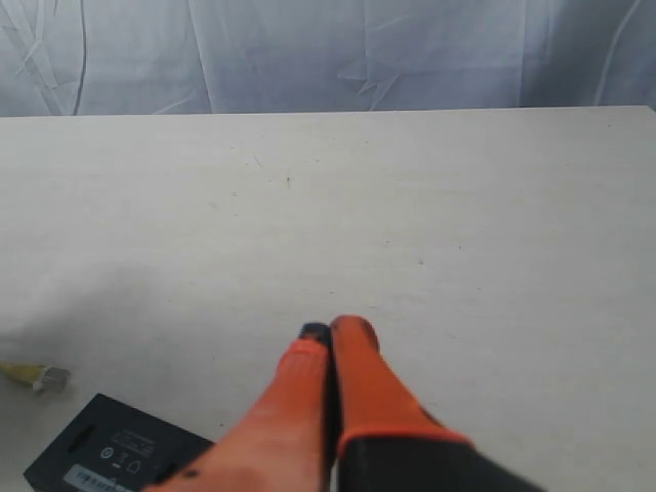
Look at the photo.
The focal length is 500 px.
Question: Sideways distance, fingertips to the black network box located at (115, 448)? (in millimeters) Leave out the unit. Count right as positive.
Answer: -113

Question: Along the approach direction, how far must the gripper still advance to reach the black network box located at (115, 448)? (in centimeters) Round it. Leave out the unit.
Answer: 11

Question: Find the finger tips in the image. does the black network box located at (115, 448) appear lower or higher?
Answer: lower

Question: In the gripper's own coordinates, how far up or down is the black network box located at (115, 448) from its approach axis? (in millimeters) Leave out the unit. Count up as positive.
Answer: -132

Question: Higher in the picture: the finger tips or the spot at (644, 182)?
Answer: the spot at (644, 182)

